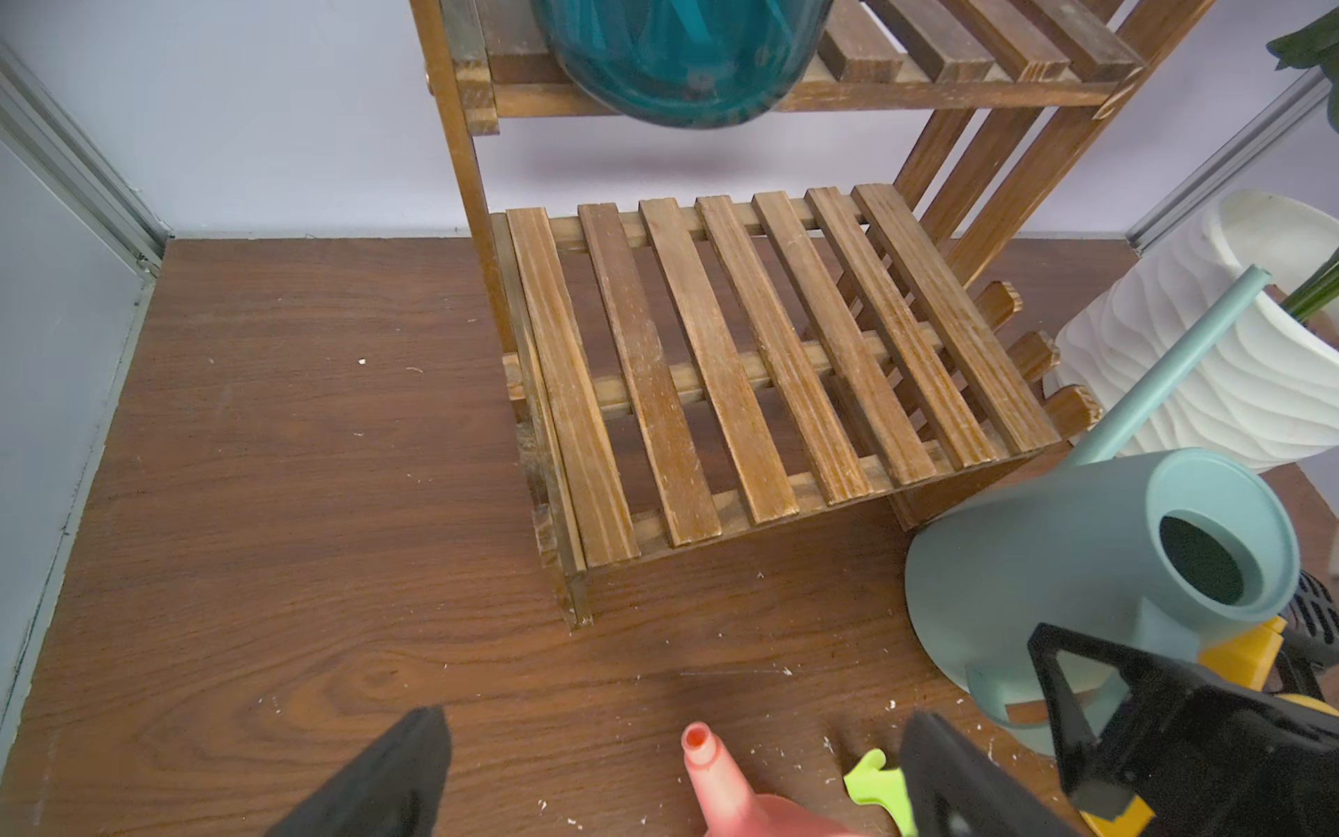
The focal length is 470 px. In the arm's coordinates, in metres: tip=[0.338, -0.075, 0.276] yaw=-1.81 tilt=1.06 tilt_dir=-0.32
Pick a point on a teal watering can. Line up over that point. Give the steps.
Teal watering can: pixel (1137, 550)
Spot straight below the gripper: (610, 747)
Offset right in the picture ≈ 0.251 m
Offset up in the picture ≈ 0.076 m
Picture right, in the arm's axes = (cos(yaw), sin(yaw)) = (cos(-1.81), sin(-1.81)) = (-0.237, -0.972)
Picture up, in the arm's axes = (-sin(yaw), cos(yaw)) = (0.972, -0.237)
Move = offset right × picture right + offset up × picture up = 0.251 × (-0.237, -0.972) + 0.076 × (0.972, -0.237) = (0.014, -0.262) m
New position = tip + move = (0.338, -0.075) + (0.014, -0.262) = (0.352, -0.337) m
Distance to move = √(0.014² + (-0.262)²) = 0.262 m
Lined up already (within 0.02 m)? 0.262 ≥ 0.02, so no
